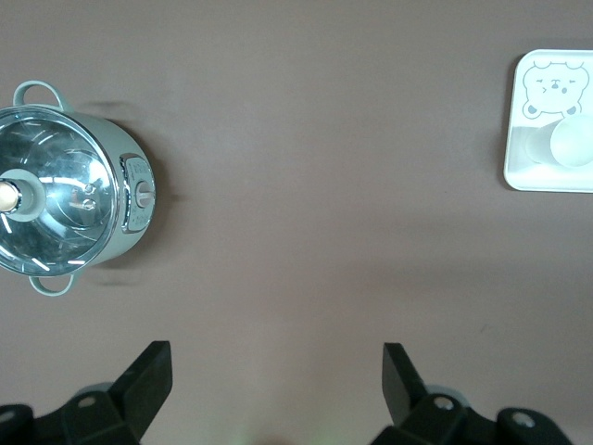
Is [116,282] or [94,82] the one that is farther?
[116,282]

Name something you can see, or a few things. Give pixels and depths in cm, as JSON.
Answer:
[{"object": "tray", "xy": [547, 175], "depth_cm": 59.0}]

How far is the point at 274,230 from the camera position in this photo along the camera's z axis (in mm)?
632

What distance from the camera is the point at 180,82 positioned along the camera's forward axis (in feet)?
1.971

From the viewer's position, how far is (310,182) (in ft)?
2.023

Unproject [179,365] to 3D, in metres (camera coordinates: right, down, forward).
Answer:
(-0.228, 0.264, 0.678)

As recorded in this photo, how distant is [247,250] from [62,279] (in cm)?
35.0

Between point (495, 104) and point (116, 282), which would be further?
point (116, 282)

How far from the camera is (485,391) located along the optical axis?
25.98 inches

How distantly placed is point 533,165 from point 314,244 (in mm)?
386

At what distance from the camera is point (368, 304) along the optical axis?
0.645 meters

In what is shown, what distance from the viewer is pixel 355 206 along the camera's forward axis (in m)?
0.620

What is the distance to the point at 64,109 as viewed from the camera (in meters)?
0.505

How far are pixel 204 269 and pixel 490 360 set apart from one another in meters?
0.547

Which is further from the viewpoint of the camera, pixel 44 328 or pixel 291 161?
pixel 44 328

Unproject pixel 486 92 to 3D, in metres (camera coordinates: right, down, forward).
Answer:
(0.307, -0.220, 0.584)

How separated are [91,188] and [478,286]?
2.194ft

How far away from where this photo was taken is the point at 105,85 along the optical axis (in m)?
0.606
